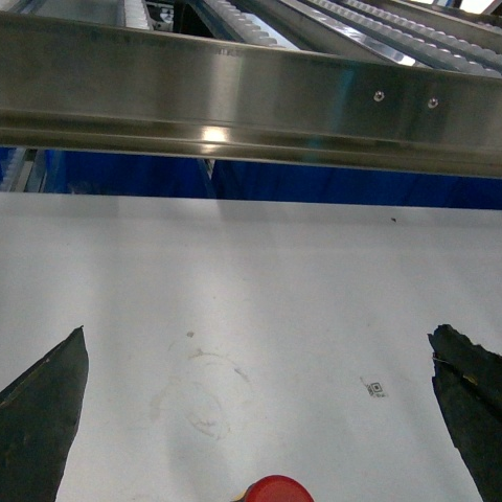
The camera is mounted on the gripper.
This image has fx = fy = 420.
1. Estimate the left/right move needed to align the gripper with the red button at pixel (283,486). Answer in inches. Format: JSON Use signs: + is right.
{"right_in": 0.9}
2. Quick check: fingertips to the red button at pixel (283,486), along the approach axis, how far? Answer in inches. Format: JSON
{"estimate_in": 1.9}
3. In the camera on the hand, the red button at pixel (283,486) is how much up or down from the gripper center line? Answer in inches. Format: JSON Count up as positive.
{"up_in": -5.4}
